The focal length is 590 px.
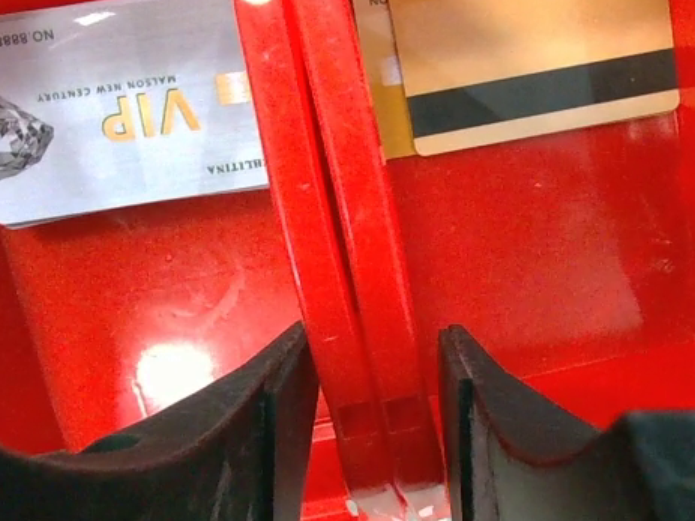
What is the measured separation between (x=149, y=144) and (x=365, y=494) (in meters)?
0.109

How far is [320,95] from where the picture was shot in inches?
4.30

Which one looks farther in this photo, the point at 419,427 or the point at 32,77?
the point at 32,77

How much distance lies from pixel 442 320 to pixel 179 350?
0.085 metres

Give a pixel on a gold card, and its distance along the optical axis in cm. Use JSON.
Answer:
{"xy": [533, 41], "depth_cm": 17.1}

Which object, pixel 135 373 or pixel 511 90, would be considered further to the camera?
pixel 135 373

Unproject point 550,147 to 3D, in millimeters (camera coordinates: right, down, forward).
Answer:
(63, -35, 180)

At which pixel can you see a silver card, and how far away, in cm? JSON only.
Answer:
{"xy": [105, 123], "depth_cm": 16.6}

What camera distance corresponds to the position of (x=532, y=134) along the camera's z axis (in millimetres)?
177

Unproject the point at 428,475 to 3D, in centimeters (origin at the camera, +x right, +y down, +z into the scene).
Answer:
(1.7, 4.5, 12.1)

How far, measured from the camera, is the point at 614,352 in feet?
0.635

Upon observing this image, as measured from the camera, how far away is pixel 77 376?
0.639 feet

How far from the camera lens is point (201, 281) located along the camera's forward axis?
18.8 centimetres

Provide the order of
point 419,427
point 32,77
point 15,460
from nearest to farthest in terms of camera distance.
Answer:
1. point 15,460
2. point 419,427
3. point 32,77

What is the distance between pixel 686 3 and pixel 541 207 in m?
0.074

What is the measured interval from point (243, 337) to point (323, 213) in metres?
0.089

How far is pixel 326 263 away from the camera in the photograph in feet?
0.374

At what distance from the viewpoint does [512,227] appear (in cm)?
18.6

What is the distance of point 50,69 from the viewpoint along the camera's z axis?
16.5 cm
